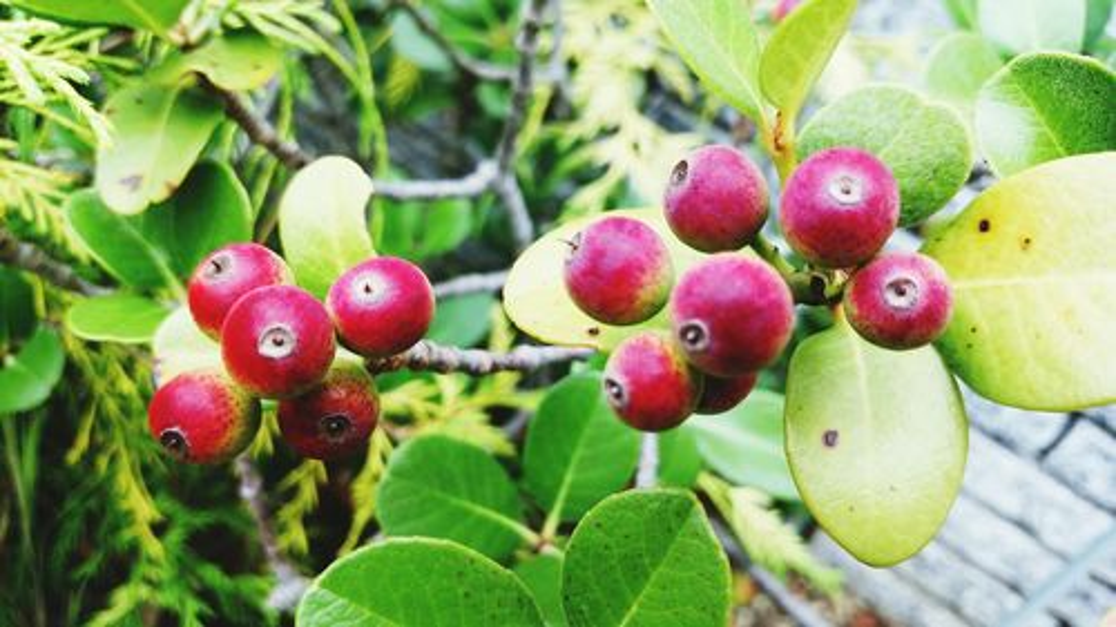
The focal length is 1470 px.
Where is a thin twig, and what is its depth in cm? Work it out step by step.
Position in the image: (476, 360)
Edges: (367, 364), (592, 353)
Size in pixels = √((592 - 367)² + (364 - 353)²) = 225 px
Physical size ≈ 2.2 cm
Depth = focal length × physical size / size in pixels = 1470 × 2.2 / 225 = 14.4 cm
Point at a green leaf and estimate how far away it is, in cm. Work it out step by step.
Position in the image: (873, 442)
Edges: (840, 320), (905, 558)
Size in pixels = √((905 - 840)² + (558 - 320)²) = 247 px
Physical size ≈ 2.0 cm
Depth = focal length × physical size / size in pixels = 1470 × 2.0 / 247 = 11.9 cm
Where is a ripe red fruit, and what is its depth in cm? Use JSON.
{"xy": [730, 315], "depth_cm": 10.3}
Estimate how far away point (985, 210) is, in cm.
11.9
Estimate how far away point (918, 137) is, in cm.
12.0
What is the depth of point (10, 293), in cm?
18.7
